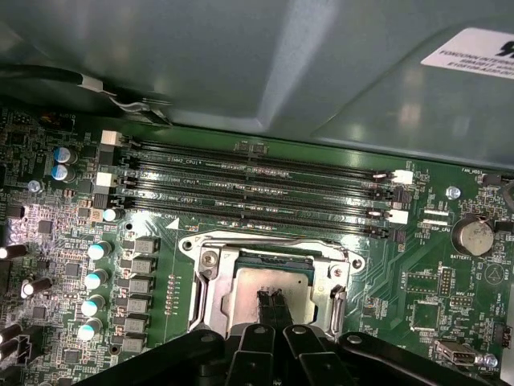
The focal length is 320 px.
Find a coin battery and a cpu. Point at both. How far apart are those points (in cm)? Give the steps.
Coin battery: pixel (471, 237), depth ≈ 18.0 cm
Cpu: pixel (245, 285), depth ≈ 16.9 cm
Difference across the image ≈ 13.1 cm
Depth difference = 18.0 - 16.9 = 1.1 cm
Total distance = √(difference across the image² + depth difference²) = √(13.1² + 1.1²) = 13.1 cm
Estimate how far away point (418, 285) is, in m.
0.185
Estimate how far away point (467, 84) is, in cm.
8.5
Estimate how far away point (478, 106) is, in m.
0.100
